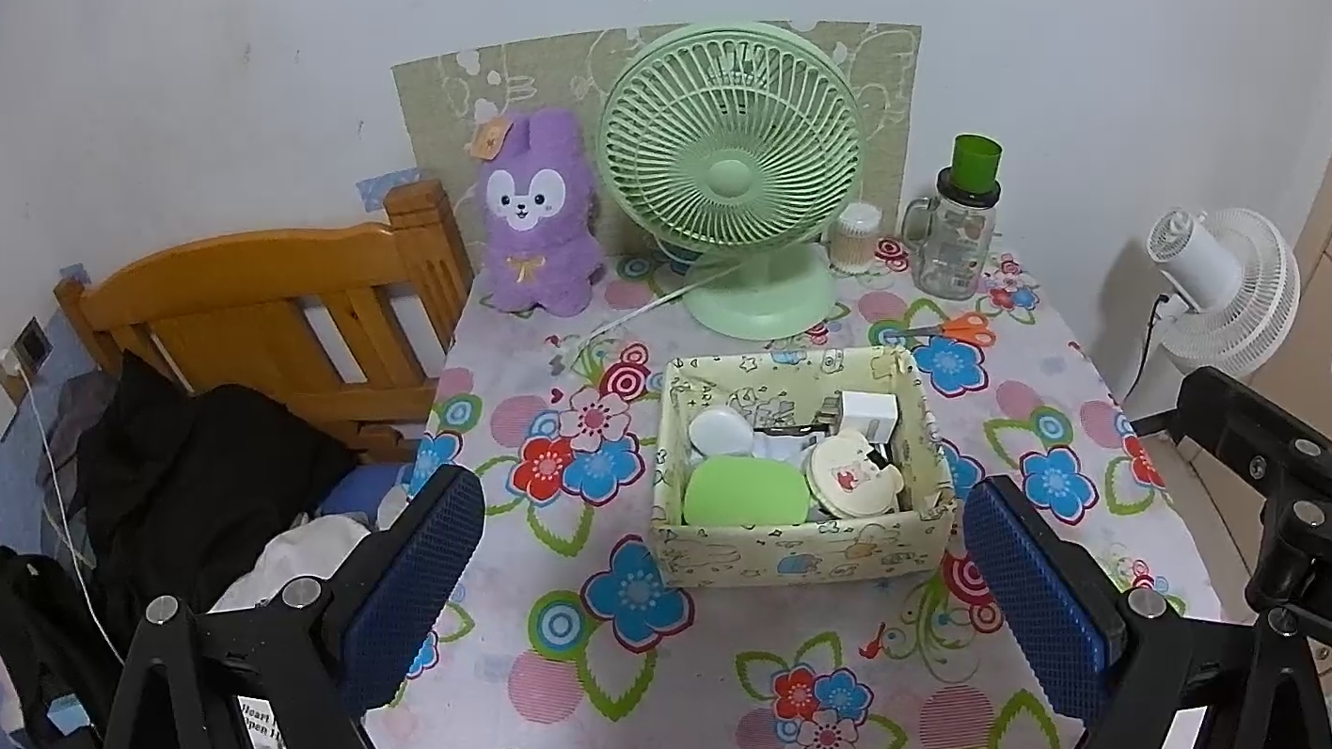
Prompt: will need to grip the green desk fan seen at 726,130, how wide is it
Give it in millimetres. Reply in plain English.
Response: The green desk fan seen at 726,130 measures 214 millimetres across.

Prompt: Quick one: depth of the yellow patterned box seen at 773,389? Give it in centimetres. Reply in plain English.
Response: In camera coordinates, the yellow patterned box seen at 773,389 has a depth of 46.4 centimetres.

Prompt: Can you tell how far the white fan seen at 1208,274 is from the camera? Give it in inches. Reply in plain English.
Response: Relative to the camera, the white fan seen at 1208,274 sits at a depth of 24.4 inches.

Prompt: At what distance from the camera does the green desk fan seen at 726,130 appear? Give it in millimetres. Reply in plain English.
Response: The distance from the camera to the green desk fan seen at 726,130 is 412 millimetres.

